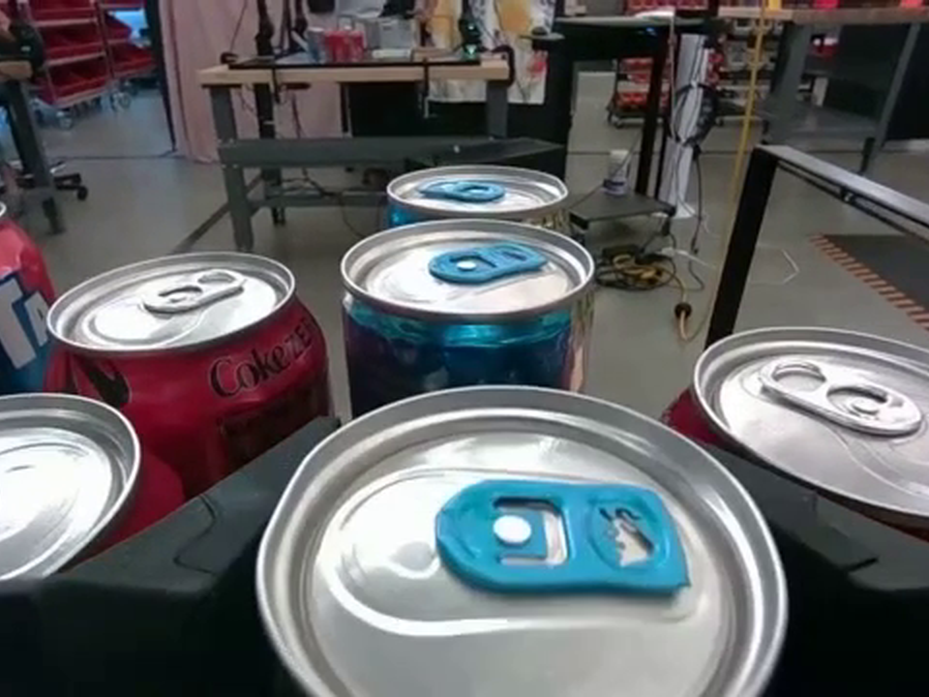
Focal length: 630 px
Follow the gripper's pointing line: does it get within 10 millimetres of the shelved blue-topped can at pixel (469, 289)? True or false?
False.
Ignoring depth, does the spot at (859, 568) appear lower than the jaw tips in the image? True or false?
True.
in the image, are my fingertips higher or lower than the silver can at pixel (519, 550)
Higher.
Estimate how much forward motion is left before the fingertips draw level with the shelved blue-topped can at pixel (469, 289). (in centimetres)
2.0 centimetres.
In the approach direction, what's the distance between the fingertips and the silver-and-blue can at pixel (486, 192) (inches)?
3.3 inches.
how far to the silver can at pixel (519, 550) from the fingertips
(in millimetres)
51 millimetres.
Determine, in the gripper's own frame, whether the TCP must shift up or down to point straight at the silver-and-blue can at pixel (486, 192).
Up.
